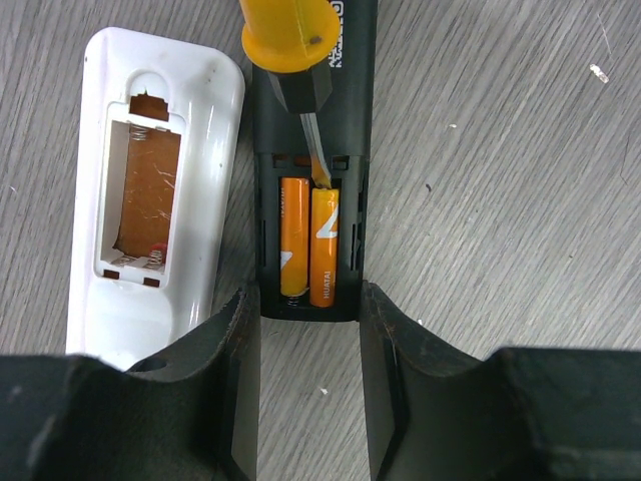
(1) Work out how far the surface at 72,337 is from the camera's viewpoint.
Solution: 13.4cm.
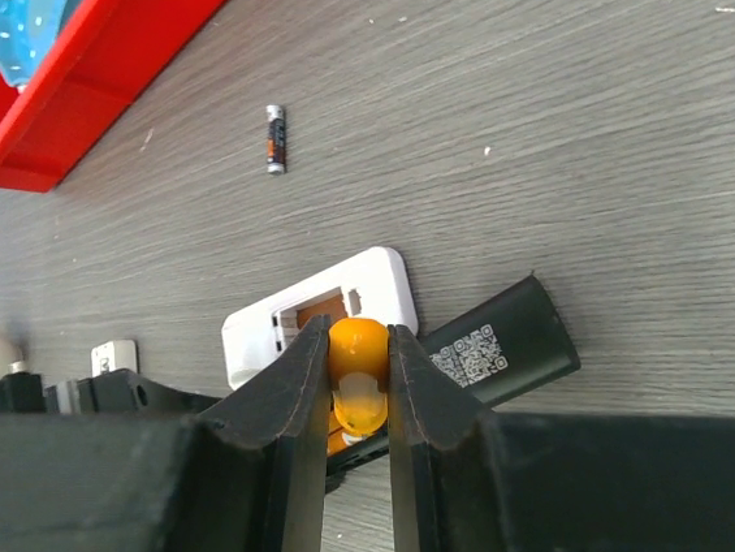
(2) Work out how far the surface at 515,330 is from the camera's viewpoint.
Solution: 19.4cm.
